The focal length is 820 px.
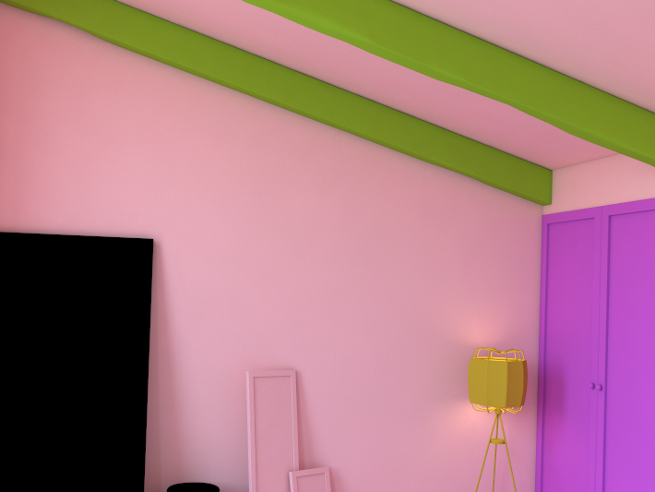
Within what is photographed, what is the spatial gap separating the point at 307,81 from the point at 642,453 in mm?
3535

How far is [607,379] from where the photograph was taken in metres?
5.84

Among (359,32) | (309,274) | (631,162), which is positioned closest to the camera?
(359,32)

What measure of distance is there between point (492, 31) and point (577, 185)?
2.20 m

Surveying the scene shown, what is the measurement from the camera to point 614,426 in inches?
226

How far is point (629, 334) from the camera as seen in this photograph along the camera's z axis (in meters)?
5.63

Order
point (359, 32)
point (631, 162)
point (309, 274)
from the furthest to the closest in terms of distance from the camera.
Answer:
point (309, 274)
point (631, 162)
point (359, 32)

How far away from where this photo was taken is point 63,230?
5.77m

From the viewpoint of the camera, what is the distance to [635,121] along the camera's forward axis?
4.90 metres

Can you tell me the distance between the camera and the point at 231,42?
5969mm

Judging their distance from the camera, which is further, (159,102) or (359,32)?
(159,102)

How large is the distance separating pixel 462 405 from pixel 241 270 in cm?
209

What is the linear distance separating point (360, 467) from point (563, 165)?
2857 mm

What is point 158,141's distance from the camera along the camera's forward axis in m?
5.98

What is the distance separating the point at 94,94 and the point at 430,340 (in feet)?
10.3

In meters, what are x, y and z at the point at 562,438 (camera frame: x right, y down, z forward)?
(1.84, 1.51, 6.36)

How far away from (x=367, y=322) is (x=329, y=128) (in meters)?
1.53

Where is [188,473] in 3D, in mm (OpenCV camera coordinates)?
(-1007, 1647, 5932)

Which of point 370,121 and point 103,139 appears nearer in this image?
point 103,139

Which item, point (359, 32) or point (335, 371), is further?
point (335, 371)

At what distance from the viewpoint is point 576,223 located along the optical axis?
6342mm

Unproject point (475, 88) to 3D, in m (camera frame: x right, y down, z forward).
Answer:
(0.84, -0.90, 4.66)

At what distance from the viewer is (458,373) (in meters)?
6.53
